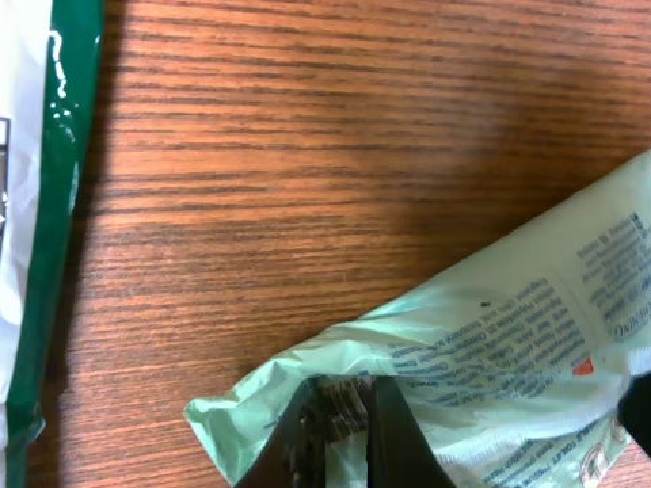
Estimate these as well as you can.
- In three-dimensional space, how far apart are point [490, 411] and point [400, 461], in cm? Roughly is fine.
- 4 cm
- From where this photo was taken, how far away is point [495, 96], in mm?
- 97 mm
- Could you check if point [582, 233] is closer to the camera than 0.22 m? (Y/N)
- Y
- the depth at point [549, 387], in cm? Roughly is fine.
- 10 cm
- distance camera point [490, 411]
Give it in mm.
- 97 mm
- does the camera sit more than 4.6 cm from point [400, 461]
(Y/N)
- Y
